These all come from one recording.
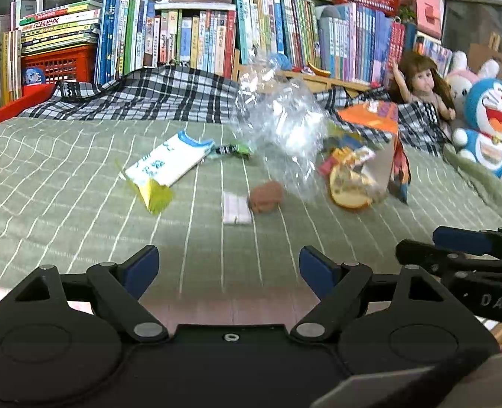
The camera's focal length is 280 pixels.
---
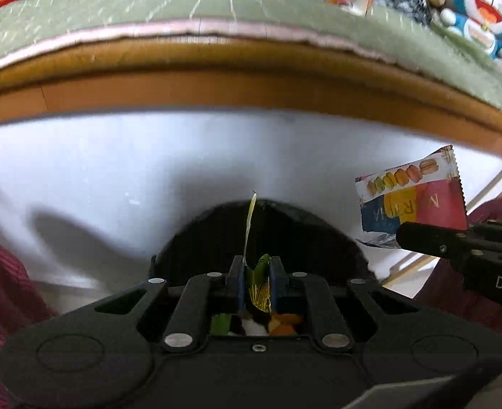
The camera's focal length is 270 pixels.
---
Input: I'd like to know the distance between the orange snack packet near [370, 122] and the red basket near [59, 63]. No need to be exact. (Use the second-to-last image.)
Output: About 0.72 m.
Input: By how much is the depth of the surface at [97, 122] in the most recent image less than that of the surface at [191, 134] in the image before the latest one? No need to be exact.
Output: 0.19 m.
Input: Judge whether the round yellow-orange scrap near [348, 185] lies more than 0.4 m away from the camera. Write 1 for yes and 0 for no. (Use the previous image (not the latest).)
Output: 0
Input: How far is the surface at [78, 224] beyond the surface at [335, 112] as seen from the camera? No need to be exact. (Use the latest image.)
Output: About 0.14 m.
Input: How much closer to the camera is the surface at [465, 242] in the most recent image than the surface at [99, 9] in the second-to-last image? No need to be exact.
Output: 0.38 m.
